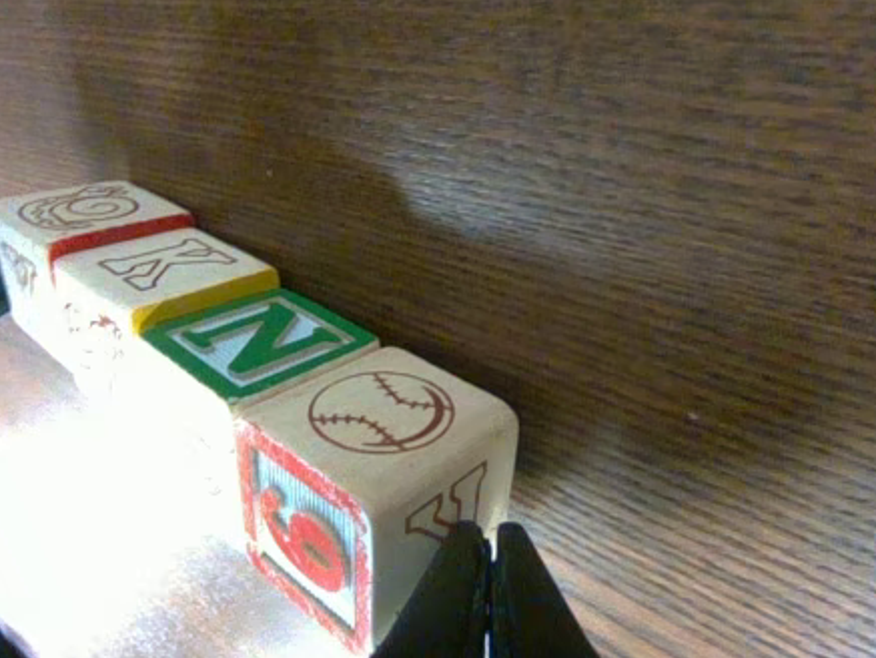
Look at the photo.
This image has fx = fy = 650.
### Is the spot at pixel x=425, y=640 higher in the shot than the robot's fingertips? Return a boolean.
False

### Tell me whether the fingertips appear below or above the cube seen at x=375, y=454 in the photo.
Below

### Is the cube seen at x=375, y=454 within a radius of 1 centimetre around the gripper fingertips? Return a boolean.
False

